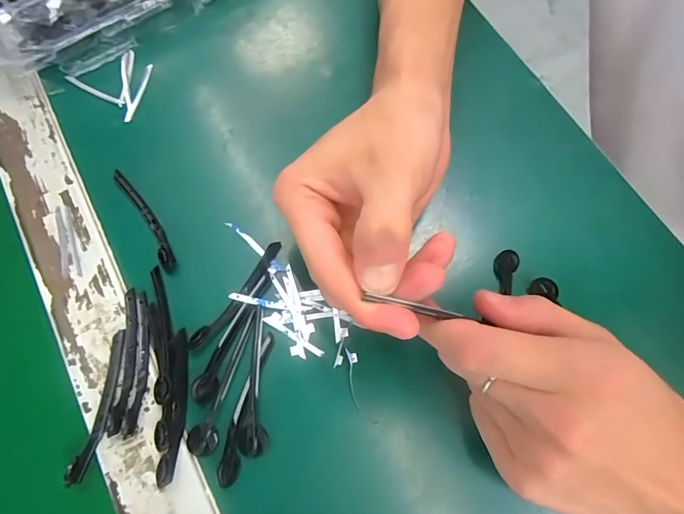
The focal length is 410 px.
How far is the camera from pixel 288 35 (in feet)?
1.075

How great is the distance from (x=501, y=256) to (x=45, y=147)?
11.21 inches

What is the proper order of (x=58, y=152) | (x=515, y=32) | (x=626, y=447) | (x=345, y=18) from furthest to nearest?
(x=515, y=32) → (x=345, y=18) → (x=58, y=152) → (x=626, y=447)

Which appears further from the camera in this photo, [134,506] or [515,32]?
[515,32]

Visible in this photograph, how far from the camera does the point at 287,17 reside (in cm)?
31.9

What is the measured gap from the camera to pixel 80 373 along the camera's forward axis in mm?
213

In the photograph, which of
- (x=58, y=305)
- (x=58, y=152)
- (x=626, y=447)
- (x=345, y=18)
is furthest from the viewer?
(x=345, y=18)

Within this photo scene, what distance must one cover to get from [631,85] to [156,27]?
1.096 ft

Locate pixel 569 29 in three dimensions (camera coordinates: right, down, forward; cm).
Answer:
(72.3, -72.1, 130.4)

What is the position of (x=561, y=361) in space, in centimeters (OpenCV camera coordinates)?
(8.0, 3.8, 15.0)

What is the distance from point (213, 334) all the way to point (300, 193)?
93mm

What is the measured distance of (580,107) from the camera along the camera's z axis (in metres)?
1.207

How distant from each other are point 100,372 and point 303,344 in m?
0.106

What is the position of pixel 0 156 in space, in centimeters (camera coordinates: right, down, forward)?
(-21.0, -6.2, 25.3)

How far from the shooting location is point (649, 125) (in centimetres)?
28.4

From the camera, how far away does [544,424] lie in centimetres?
15.4

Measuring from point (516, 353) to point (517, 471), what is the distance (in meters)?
0.057

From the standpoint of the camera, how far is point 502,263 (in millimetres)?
236

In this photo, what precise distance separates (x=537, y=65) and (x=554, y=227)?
1.237 m

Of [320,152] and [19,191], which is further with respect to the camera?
[19,191]

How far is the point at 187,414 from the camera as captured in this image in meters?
0.207

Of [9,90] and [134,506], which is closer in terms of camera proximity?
[134,506]

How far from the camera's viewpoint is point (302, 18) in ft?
1.060
